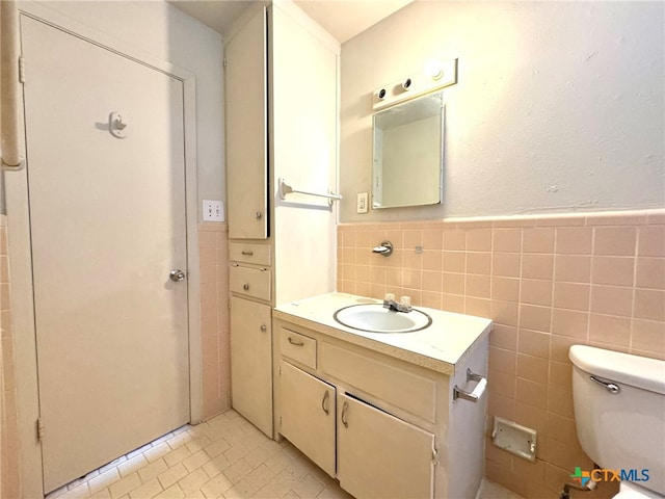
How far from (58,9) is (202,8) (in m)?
0.61

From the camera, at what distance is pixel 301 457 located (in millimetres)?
1351

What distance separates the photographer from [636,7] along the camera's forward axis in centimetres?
88

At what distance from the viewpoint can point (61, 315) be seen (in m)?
1.15

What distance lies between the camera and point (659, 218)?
85cm

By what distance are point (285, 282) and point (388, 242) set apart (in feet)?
1.95

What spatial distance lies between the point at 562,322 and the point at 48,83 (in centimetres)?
224

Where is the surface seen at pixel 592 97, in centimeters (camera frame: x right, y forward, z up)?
(93, 95, 54)

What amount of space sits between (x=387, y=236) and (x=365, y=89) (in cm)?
87

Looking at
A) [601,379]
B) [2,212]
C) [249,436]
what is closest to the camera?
[601,379]

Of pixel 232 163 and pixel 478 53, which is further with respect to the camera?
pixel 232 163

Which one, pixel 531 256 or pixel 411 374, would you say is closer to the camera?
pixel 411 374

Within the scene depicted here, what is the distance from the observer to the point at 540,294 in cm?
106

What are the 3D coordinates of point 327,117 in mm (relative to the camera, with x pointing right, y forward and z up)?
(-28, 1613, 794)

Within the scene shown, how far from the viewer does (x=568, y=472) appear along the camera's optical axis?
3.39ft

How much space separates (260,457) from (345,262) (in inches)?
43.8

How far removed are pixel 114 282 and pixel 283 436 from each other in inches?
45.2

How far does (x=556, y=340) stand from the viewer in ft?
3.39

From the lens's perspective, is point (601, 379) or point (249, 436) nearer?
point (601, 379)

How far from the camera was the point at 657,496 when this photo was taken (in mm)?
767

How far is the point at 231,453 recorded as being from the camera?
137 centimetres

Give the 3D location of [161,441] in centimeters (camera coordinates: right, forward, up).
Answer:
(-93, 145, -104)

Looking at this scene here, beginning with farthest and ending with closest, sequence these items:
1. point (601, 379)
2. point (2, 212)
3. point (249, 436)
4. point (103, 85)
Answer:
1. point (249, 436)
2. point (103, 85)
3. point (2, 212)
4. point (601, 379)
